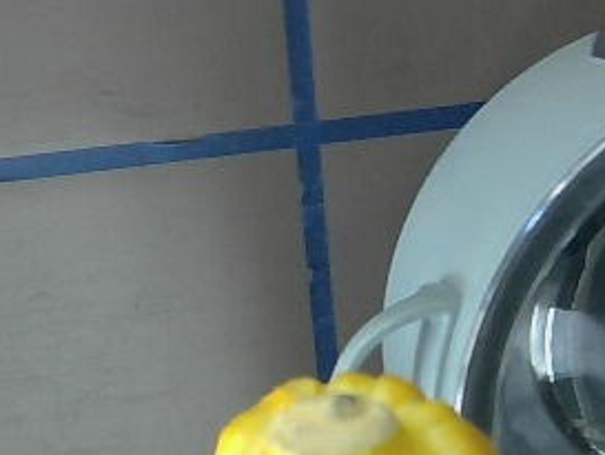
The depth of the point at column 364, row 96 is seventeen inches.
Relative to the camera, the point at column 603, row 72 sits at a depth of thirteen inches.
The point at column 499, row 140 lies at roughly fourteen inches from the camera.
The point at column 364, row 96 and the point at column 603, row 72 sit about five inches from each other.
